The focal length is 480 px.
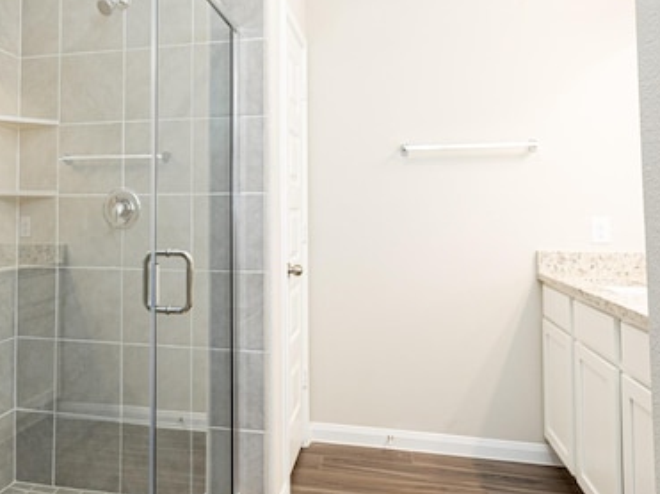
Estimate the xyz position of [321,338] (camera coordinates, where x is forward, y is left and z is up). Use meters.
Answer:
(2.74, 0.07, -0.49)

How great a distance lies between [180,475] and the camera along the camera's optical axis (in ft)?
5.13

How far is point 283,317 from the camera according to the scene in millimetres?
2097

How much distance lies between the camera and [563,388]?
2.31 m

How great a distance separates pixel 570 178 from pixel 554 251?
0.38 m

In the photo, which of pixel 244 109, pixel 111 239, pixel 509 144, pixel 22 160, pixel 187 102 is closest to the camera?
pixel 22 160

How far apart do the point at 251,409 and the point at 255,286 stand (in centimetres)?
48

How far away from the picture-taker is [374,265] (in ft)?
8.84

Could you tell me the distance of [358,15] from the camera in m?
2.61

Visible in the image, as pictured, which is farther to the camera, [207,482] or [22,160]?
[207,482]

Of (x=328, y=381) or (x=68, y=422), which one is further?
(x=328, y=381)

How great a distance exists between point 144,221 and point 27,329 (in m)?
0.42

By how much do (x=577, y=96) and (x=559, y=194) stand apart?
50 cm

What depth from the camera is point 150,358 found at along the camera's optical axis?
4.62 feet

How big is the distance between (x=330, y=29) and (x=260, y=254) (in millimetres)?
1477

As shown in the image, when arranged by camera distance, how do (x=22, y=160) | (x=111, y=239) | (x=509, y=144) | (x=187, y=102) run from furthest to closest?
(x=509, y=144)
(x=187, y=102)
(x=111, y=239)
(x=22, y=160)

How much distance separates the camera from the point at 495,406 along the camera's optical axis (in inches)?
105

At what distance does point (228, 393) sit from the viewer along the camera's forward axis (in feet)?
6.28

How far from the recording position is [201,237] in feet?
5.57

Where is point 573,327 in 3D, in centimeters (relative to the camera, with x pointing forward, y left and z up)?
(216, -98, -32)

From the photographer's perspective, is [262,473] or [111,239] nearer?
[111,239]

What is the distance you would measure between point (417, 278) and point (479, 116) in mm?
909

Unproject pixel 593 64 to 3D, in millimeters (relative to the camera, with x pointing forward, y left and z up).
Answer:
(2535, -1302, 925)
